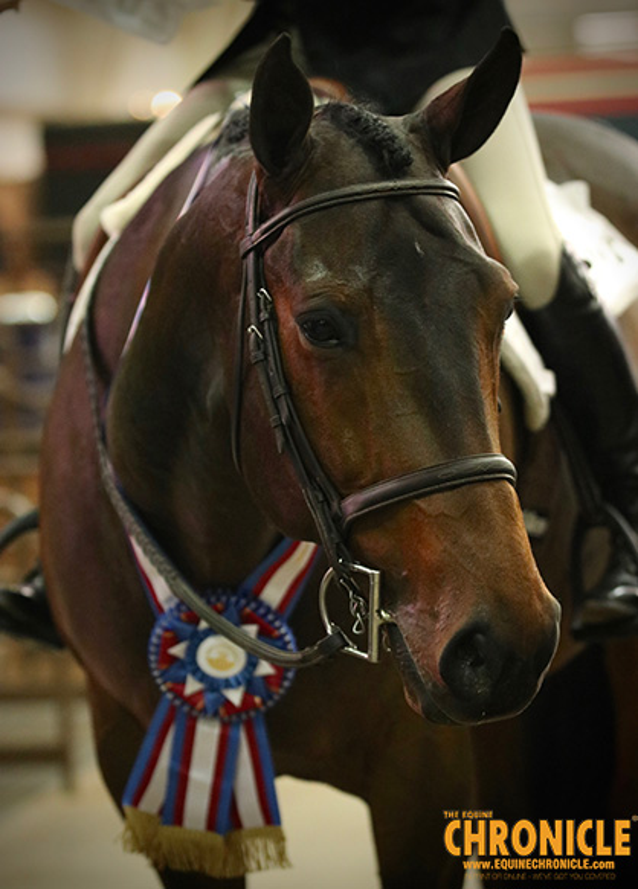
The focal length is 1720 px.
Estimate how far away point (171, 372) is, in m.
1.687
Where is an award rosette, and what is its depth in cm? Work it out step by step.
Location: (214, 726)
Edges: (193, 869), (284, 540)
Apparent size = sqrt((284 - 193)^2 + (869 - 540)^2) = 341 px
Physical size ≈ 36.0 cm
Distance from the camera = focal length * physical size / apparent size = 1720 * 36.0 / 341 = 181.6 cm
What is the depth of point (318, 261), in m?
1.462
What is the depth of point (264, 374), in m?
1.509
